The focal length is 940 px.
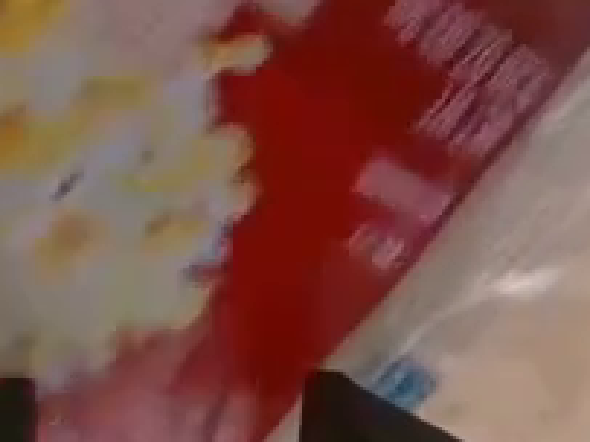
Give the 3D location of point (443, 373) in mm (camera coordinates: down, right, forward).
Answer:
(20, 19, 130)

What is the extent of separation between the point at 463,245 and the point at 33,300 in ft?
0.162

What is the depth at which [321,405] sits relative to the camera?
0.318ft

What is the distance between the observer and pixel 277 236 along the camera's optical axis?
10.2cm

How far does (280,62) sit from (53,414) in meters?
0.046

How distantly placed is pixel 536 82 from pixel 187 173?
0.121 feet

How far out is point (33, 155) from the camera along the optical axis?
0.092 metres

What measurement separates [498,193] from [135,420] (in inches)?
1.90

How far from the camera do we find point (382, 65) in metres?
0.098

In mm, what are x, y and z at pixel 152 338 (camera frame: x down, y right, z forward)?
(13, -16, 103)

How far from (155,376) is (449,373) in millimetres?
43

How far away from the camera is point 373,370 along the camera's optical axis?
118 millimetres

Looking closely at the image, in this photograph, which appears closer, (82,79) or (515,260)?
(82,79)

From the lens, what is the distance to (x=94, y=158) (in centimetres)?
9.3

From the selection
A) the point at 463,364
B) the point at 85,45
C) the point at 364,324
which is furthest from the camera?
the point at 463,364

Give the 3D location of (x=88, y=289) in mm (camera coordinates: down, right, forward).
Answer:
(7, -22, 98)

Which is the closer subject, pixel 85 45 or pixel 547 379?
pixel 85 45

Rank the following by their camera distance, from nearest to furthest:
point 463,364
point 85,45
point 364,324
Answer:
1. point 85,45
2. point 364,324
3. point 463,364

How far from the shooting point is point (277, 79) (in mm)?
95

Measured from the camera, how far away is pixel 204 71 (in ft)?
0.305

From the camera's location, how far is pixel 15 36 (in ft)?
0.286
